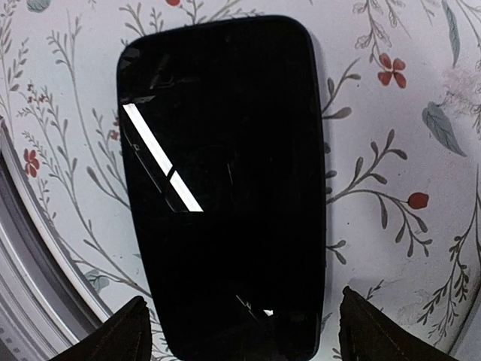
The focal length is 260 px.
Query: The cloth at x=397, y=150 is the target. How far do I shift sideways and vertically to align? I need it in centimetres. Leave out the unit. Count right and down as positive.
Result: (6.0, -6.0)
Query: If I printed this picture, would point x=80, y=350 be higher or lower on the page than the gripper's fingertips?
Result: lower
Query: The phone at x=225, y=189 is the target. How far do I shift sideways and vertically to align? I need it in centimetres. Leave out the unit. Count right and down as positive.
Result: (-0.7, -4.6)
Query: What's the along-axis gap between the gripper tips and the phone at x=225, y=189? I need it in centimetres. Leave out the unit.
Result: 1.6
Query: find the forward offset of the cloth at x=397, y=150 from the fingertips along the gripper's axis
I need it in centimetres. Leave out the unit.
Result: 2.2
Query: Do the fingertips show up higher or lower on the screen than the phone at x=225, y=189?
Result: lower
